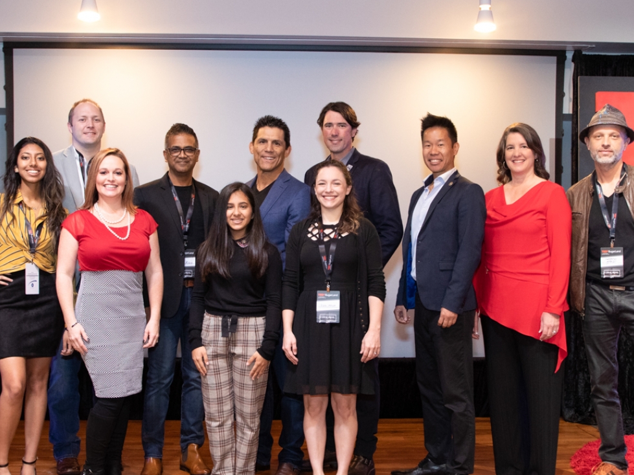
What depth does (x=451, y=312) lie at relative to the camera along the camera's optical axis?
10.4ft

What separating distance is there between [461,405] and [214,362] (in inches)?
49.0

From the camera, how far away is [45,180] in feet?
10.6

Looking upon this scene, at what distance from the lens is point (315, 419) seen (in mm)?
3058

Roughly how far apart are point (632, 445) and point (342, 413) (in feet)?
6.99

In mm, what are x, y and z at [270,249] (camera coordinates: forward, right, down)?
(3147, -226, 58)

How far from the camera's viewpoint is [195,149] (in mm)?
3565

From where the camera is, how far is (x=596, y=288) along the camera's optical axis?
3.39 meters

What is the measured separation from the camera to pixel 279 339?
323cm

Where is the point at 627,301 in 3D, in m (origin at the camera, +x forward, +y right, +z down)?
(3.31, 1.54, 0.32)

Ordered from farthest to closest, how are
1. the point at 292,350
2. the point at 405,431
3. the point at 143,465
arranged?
1. the point at 405,431
2. the point at 143,465
3. the point at 292,350

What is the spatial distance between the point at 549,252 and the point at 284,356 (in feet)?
4.57

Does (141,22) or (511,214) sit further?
(141,22)

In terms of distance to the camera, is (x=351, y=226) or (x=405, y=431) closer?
(x=351, y=226)

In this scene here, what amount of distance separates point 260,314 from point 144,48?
2.61 m

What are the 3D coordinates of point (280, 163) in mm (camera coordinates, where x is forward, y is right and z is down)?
(3543, -201, -401)

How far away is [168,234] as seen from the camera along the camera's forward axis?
347cm

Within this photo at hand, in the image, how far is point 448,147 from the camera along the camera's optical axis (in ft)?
11.2

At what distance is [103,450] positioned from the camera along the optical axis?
10.0ft

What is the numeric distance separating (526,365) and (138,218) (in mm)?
2052

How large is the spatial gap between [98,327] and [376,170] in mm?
1762

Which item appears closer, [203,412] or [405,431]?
[203,412]

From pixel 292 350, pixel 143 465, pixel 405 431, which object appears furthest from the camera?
pixel 405 431
